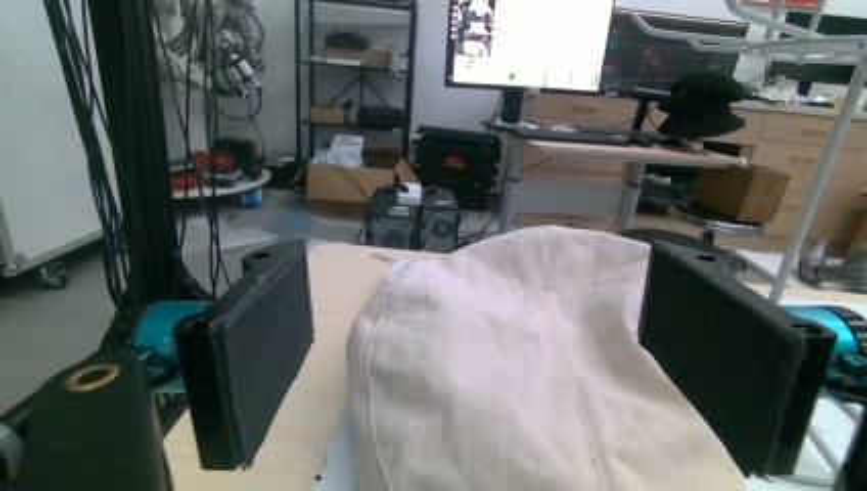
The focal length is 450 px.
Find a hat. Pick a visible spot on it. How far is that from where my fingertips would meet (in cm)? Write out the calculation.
Where the fingertips would meet: at (471, 274), depth: about 11.4 cm
Hat: at (706, 91), depth: about 151.8 cm
Forward = object depth - fingertip depth = 151.8 - 11.4 = 140.4 cm
Right of the fingertips: about 93.1 cm
Down from the fingertips: about -53.9 cm
Distance = sqrt(forward^2 + right^2 + down^2) = sqrt(140.4^2 + 93.1^2 + (-53.9)^2) = 176.9 cm
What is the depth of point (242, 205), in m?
2.669
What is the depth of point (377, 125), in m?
2.878
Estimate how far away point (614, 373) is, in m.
0.221
